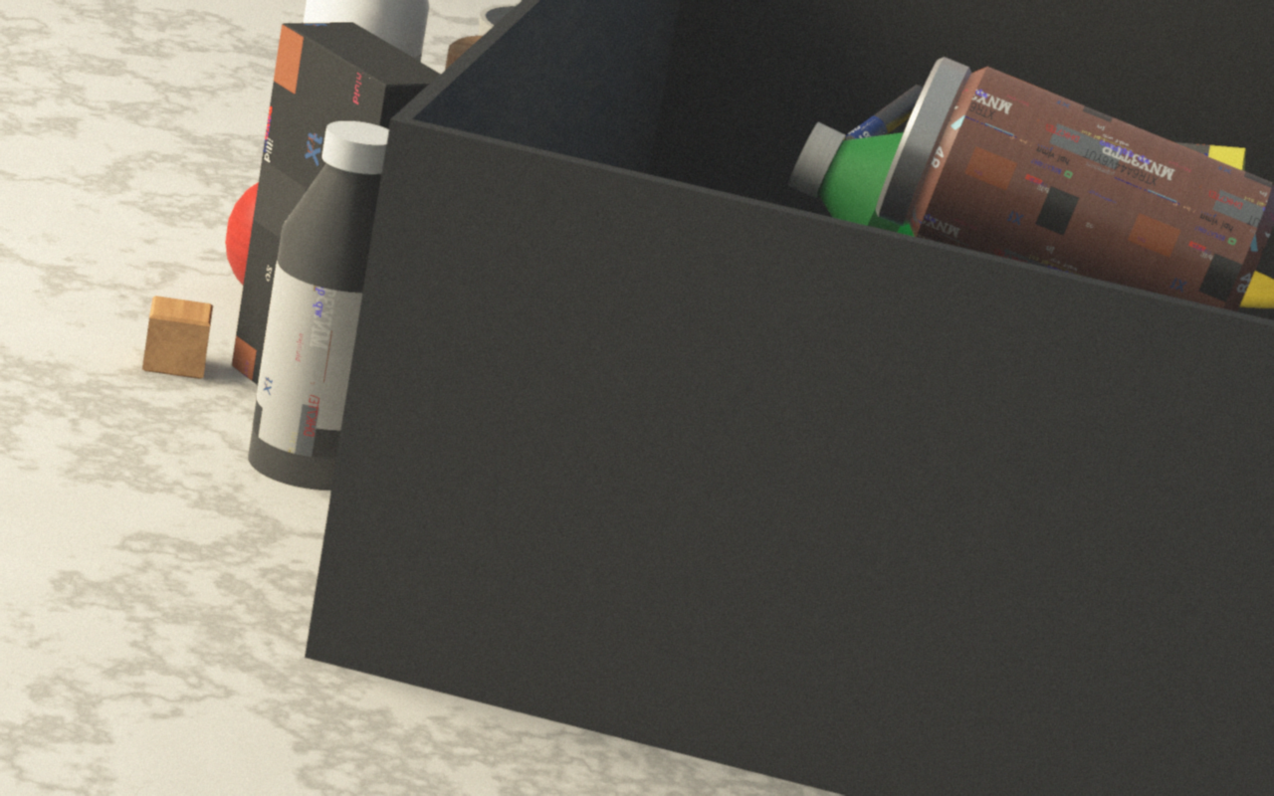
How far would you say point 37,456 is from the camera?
1.574 m

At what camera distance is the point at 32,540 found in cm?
149.3

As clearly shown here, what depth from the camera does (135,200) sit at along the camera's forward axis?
75.05 inches

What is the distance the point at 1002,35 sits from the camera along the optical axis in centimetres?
190.9

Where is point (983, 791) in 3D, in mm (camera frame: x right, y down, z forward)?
(130, 148, 1395)

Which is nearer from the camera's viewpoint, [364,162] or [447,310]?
[447,310]

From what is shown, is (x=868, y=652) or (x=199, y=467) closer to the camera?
(x=868, y=652)

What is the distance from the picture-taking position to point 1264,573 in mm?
1345

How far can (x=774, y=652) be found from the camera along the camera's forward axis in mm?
1394

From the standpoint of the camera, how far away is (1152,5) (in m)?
1.889

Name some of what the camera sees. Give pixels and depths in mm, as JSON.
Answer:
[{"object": "jar", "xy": [1073, 190], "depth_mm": 1488}, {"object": "battery", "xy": [889, 116], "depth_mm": 1678}]

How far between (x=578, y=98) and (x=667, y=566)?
374mm

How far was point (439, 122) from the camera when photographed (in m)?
1.415

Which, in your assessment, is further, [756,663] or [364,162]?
[364,162]

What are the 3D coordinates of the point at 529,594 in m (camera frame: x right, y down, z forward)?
(-0.041, 0.075, 1.408)

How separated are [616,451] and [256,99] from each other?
0.779 metres

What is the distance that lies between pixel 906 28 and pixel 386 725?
65.5 cm

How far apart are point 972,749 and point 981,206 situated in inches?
9.22
